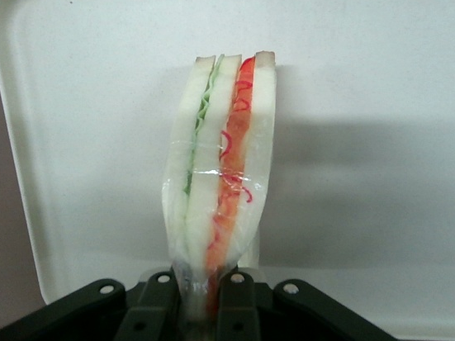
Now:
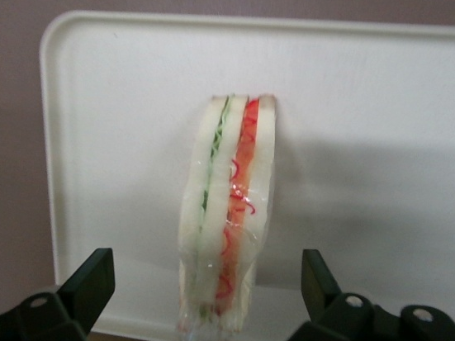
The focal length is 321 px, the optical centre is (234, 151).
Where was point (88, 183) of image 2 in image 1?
[61, 170]
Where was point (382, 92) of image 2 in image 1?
[365, 39]
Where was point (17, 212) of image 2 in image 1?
out of view
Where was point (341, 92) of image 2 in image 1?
[322, 43]
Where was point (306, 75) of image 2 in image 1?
[284, 28]
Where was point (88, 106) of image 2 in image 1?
[50, 85]
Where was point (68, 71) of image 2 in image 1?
[23, 47]
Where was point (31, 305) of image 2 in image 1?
on the gripper
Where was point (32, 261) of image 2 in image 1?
[10, 260]
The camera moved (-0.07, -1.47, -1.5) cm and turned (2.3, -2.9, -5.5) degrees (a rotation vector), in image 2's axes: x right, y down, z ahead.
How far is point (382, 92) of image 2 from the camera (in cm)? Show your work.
Match in image 1: (365, 39)
Lens distortion: small
Corrected for the turn = (365, 39) rotated by (-2.3, 2.9, 5.5) degrees = (392, 65)
Disparity in y = 65 - 92 = -27 px
Pixels from centre = 65 - 151 = -86 px
Depth = (focal length × move down - pixels from centre × move ahead) / disparity = (321 × (-1.47) - (-86) × (-1.5)) / (-27) = (-471.87 - 129) / (-27) = -600.87 / (-27) = 22.3 cm
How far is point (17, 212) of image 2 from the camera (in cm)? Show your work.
Match in image 1: out of view, so can't triangulate
Estimated depth ≈ 28.4 cm
